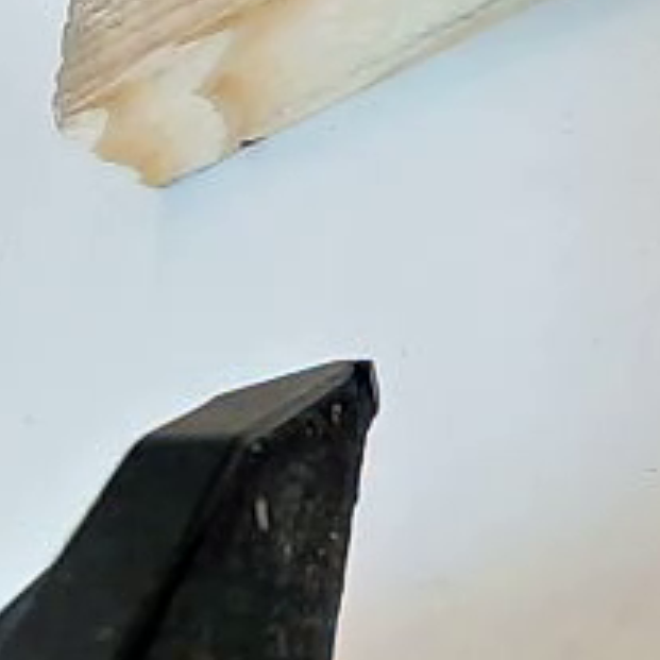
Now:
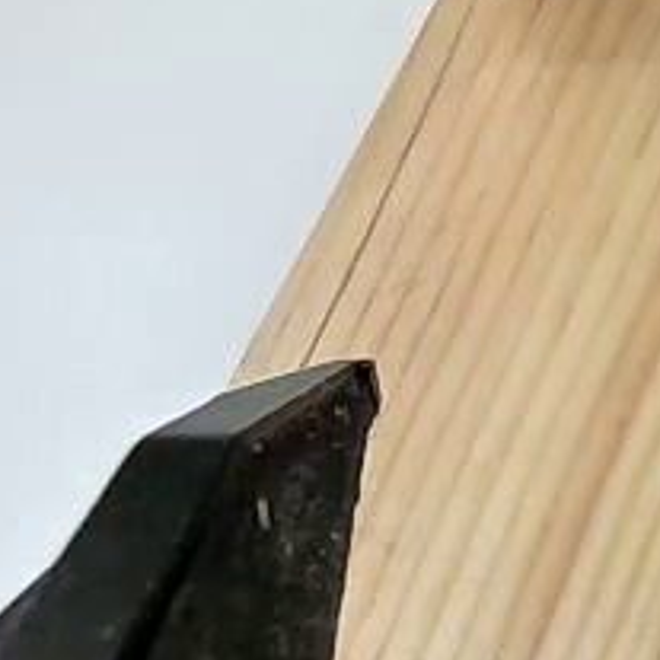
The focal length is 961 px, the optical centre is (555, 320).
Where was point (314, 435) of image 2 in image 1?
on the gripper
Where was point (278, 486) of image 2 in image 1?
on the gripper
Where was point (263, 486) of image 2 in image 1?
on the gripper
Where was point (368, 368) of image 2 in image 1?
on the gripper
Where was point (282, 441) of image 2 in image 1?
on the gripper
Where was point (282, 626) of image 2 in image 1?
on the gripper
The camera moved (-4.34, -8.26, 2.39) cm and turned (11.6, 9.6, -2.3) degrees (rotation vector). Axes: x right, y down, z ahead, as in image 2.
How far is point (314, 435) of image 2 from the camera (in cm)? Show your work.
Same point in image 1: it moves with the camera, so can't triangulate
Depth ≈ 8.5 cm
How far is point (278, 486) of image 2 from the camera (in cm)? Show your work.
Same point in image 1: it moves with the camera, so can't triangulate
Depth ≈ 7.7 cm
